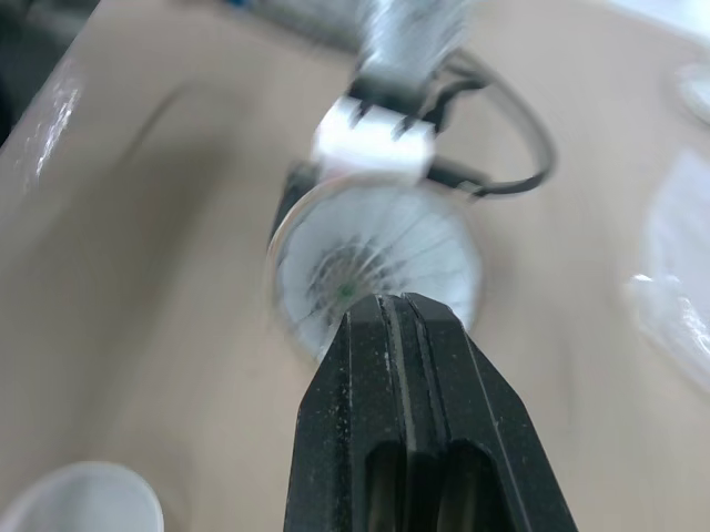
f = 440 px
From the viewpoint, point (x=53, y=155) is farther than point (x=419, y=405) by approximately 0.222 m.
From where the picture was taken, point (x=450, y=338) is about 0.071 m away.
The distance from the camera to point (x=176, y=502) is 0.213 m.
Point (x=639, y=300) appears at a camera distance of 0.363 m.
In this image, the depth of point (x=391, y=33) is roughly 0.214 m.
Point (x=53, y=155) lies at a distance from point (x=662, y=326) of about 0.479 m.
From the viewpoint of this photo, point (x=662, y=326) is 0.358 m away.
